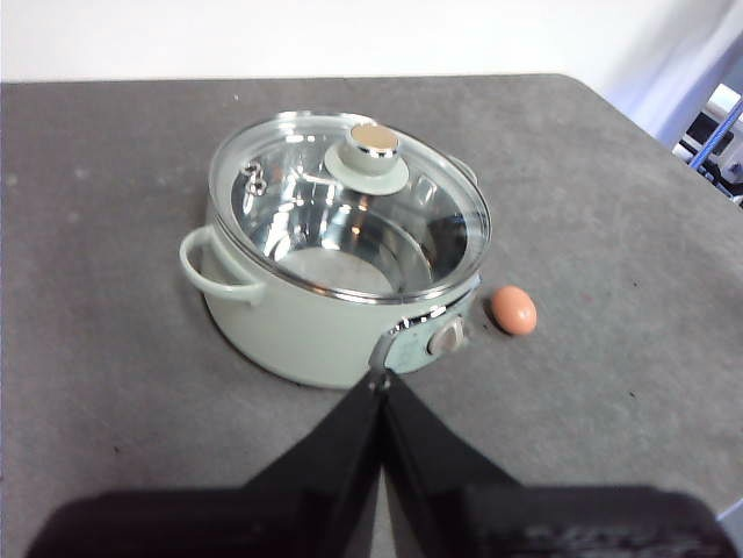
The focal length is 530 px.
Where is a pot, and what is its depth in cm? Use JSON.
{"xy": [314, 314], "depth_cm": 37.0}
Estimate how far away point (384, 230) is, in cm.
55.8
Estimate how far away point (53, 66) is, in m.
0.670
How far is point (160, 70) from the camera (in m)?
0.738
